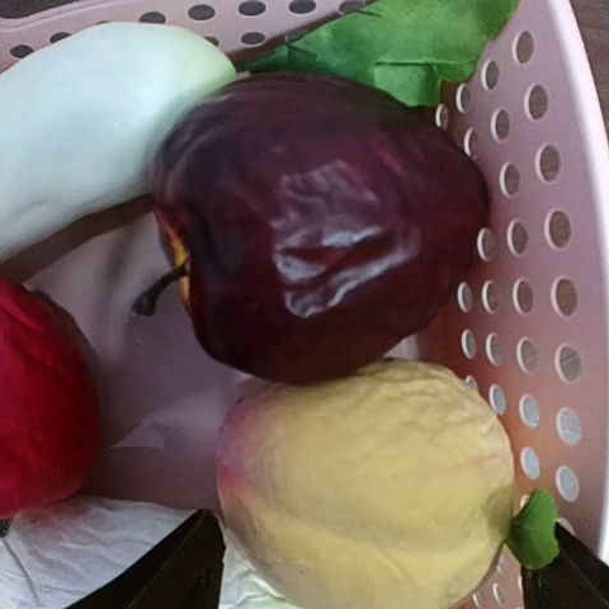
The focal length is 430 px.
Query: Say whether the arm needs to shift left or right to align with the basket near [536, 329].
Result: Hmm, right.
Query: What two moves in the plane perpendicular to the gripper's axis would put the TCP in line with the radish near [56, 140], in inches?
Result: Go 2.9 in left and 3.7 in up.
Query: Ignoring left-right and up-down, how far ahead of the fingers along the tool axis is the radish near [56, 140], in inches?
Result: Around 0.8 in to go.
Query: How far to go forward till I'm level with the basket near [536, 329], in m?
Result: Something like 0.026 m.
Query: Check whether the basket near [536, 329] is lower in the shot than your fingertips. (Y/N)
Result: N.
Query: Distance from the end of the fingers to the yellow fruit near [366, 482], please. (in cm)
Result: Distance is 2.6 cm.
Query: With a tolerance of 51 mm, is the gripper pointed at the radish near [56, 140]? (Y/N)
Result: N
